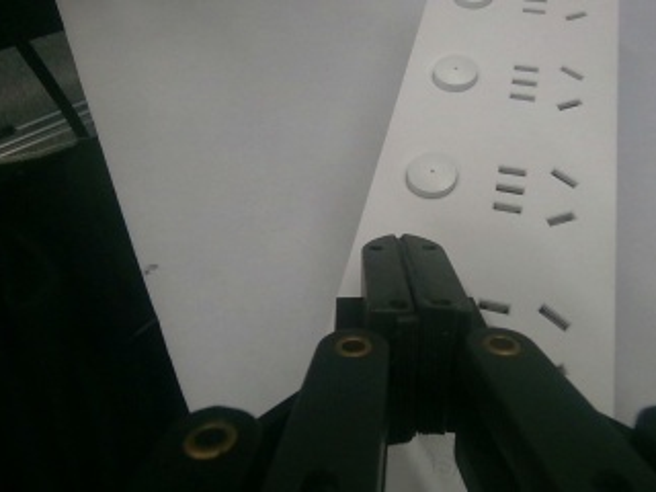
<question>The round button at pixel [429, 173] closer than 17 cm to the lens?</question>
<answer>Yes.</answer>
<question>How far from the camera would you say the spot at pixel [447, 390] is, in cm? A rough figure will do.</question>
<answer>8</answer>
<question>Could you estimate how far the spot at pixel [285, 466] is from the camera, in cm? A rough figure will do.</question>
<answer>5</answer>
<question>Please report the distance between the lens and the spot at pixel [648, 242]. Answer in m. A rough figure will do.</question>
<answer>0.14</answer>
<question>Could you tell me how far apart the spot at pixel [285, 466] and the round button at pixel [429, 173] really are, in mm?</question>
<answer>96</answer>
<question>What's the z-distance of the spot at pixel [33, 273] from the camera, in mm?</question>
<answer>219</answer>
